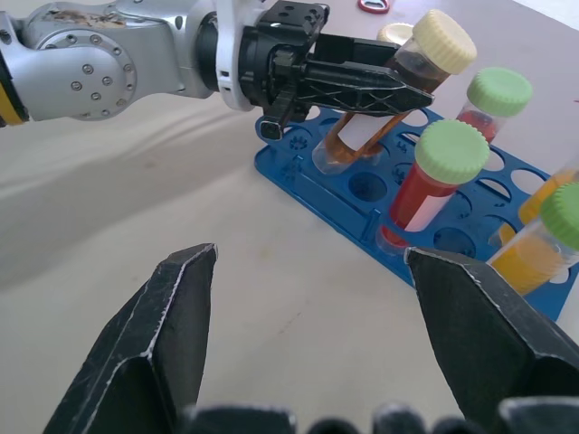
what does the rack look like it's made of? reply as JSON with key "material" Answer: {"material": "plastic"}
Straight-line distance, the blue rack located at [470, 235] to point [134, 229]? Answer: 23.7 cm
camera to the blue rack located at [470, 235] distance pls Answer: 24.1 cm
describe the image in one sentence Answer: A robot arm's gripper is holding a capped tube at a blue rack of other capped tubes on a pale tabletop, with another gripper's dark fingers in the foreground.
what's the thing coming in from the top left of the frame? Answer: It's a silver and black robot arm.
